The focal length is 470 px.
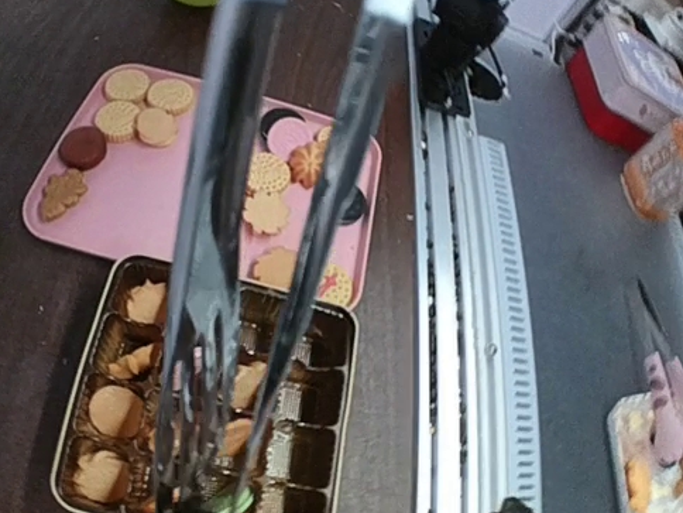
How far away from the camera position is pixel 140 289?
1.064ft

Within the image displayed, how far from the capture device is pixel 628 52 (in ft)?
1.972

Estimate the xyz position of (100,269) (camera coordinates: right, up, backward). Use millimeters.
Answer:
(-197, -9, -356)

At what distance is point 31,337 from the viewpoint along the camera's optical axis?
1.030 feet

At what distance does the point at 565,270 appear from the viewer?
1.666 ft

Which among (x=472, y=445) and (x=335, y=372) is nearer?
(x=335, y=372)

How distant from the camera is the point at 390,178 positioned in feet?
1.614

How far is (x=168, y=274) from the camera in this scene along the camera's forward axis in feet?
1.072

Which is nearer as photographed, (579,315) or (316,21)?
(579,315)

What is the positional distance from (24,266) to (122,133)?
0.497 feet

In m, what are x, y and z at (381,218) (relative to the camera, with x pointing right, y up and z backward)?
(0.039, 0.037, -0.464)

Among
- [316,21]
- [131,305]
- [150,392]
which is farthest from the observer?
[316,21]

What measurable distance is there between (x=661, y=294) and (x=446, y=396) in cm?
38.7

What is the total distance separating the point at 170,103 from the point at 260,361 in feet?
0.907

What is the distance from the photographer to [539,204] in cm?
54.5

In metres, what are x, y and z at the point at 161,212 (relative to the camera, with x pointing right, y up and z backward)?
(-0.156, 0.039, -0.392)

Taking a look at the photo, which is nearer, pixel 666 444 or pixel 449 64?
pixel 666 444

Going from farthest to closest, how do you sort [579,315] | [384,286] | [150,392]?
[579,315], [384,286], [150,392]

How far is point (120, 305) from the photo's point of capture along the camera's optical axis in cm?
31.2

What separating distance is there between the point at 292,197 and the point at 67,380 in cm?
25.3

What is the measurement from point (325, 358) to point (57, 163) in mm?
299

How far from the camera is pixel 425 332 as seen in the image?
0.420m

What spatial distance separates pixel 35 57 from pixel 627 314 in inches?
30.02
